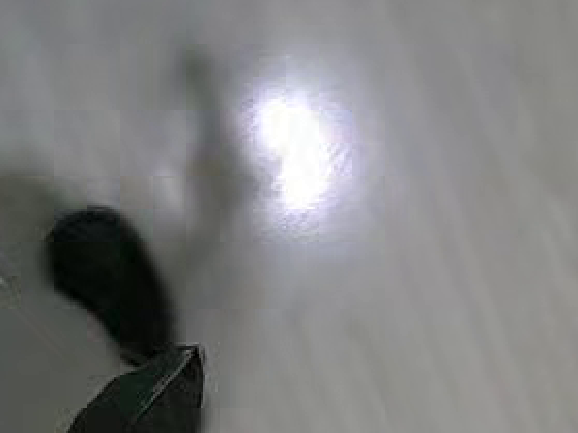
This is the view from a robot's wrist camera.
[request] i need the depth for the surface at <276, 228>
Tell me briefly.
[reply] The surface at <276, 228> appears at a camera distance of 633 millimetres.
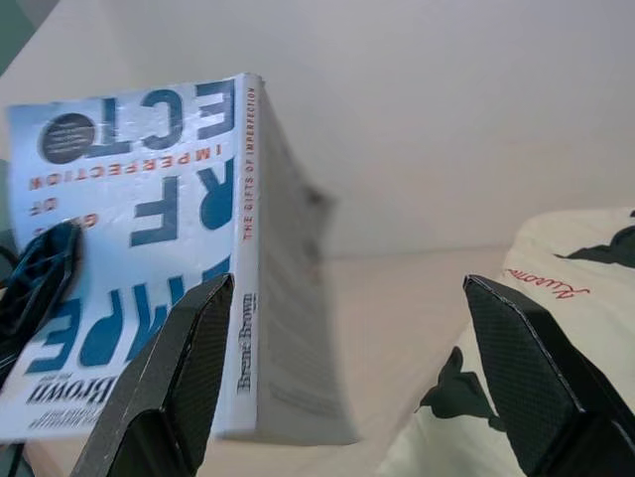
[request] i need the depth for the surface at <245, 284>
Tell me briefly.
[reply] The surface at <245, 284> appears at a camera distance of 171 millimetres.
